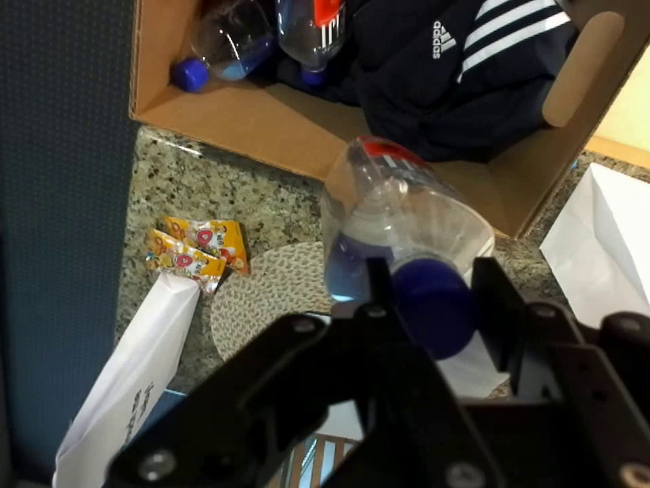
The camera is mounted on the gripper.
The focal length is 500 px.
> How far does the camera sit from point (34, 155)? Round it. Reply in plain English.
The camera depth at point (34, 155) is 6ft.
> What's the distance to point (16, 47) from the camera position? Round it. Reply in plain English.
The camera depth at point (16, 47) is 5ft.
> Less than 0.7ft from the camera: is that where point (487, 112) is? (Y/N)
N
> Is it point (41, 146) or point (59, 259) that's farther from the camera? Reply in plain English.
Given point (41, 146) and point (59, 259), the farther one from the lens is point (59, 259).
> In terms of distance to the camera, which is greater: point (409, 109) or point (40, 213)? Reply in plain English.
Between point (409, 109) and point (40, 213), the one lying at greater depth is point (40, 213).
